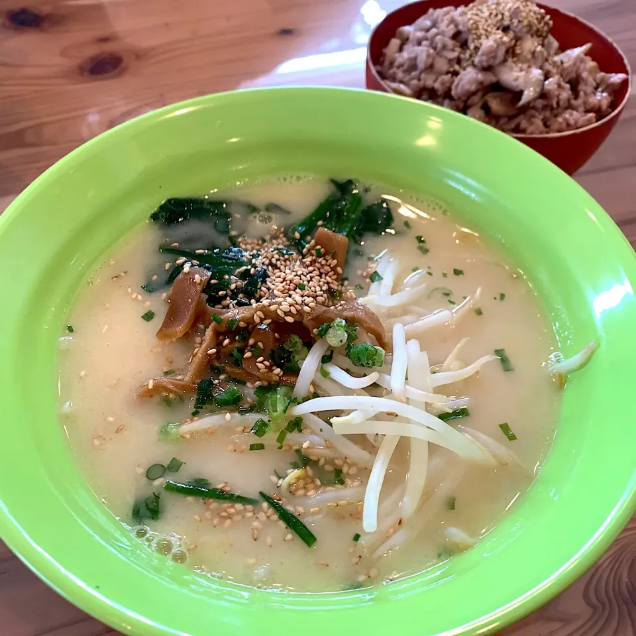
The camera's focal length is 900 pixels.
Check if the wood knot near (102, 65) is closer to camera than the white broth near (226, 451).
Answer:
no
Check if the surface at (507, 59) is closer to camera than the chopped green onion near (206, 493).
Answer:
no
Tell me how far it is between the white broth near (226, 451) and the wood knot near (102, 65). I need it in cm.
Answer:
23.4 cm or so.
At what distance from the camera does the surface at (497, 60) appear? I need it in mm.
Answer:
Close to 381 mm.
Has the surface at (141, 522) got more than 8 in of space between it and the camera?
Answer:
yes
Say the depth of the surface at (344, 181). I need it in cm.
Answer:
Approximately 39.2 cm.
